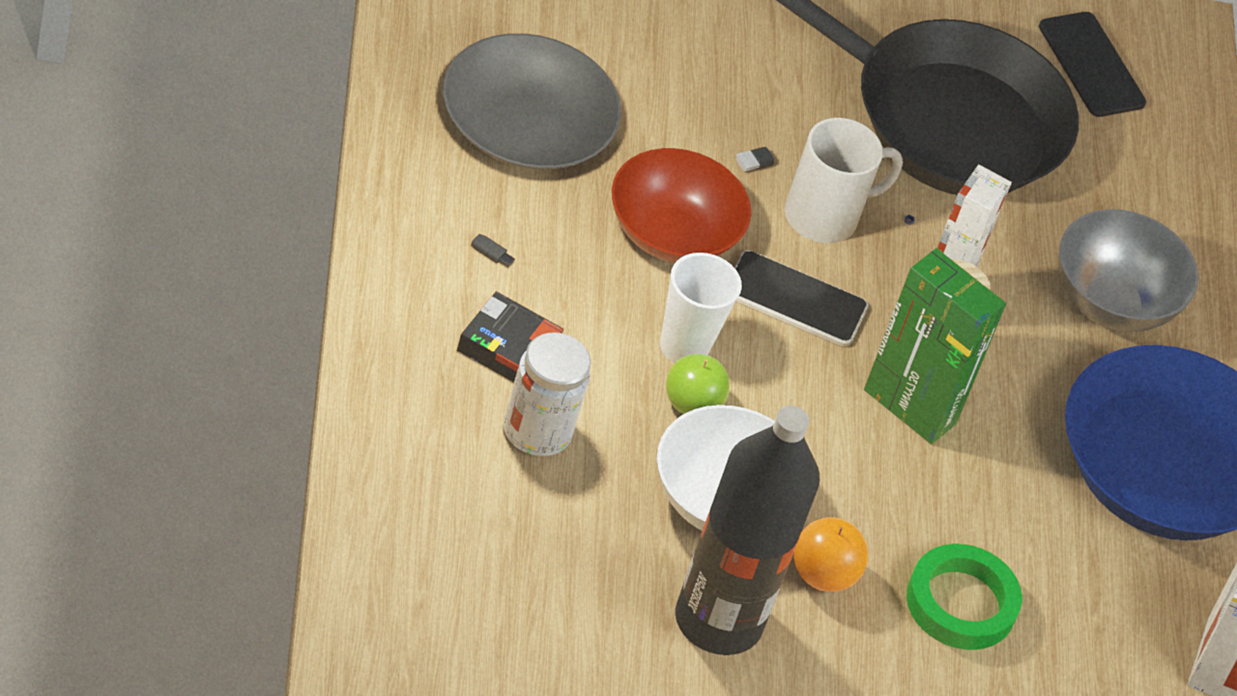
Q1. please estimate depth for the bowl at (1126, 270)
A1. 15.0 ft

Q2. please estimate depth for the pan at (959, 99)
A2. 15.4 ft

Q3. please estimate depth for the spot at pixel (1193, 370)
A3. 14.7 ft

Q4. please estimate depth for the cup at (697, 304)
A4. 14.1 ft

Q5. please estimate depth for the spot at pixel (1215, 164)
A5. 15.5 ft

Q6. please estimate depth for the spot at pixel (1008, 85)
A6. 15.5 ft

